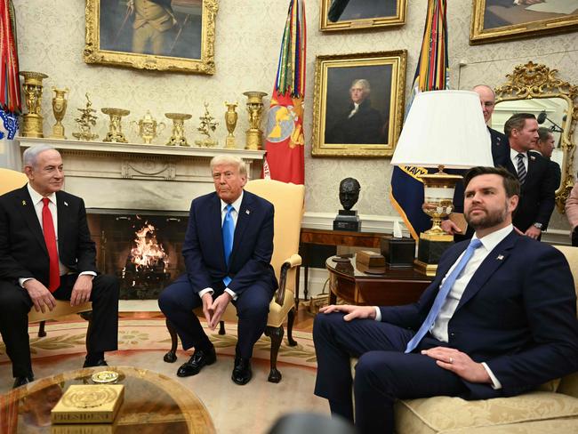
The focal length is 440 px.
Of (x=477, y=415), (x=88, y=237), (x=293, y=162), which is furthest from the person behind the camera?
(x=293, y=162)

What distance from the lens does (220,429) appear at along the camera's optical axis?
2.27m

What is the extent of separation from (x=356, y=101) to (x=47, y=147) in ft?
10.9

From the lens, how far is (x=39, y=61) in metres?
4.92

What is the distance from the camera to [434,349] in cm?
171

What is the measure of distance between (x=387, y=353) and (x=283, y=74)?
3.78 metres

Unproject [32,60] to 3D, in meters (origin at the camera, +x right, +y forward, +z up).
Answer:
(-2.88, 4.91, 1.75)

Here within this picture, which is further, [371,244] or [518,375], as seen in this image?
[371,244]

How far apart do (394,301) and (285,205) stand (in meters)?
1.39

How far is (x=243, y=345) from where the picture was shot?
281cm

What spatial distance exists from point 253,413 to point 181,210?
10.3ft

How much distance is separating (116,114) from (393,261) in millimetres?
3589

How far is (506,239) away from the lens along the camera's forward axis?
179 cm

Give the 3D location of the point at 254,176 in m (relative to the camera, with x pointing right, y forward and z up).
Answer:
(-0.42, 5.30, 0.49)

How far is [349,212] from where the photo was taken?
15.3ft

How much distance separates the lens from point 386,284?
234 cm

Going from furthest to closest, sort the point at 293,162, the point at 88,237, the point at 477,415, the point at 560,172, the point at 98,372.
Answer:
the point at 293,162, the point at 560,172, the point at 88,237, the point at 98,372, the point at 477,415

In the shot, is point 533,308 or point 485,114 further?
point 485,114

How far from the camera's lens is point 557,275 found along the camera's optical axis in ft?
5.24

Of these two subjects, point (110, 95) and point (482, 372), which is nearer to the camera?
point (482, 372)

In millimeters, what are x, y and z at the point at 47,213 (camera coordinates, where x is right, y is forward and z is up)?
(-1597, 2887, 21)

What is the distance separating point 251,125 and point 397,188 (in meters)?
1.81

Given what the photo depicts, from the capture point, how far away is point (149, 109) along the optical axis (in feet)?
16.9
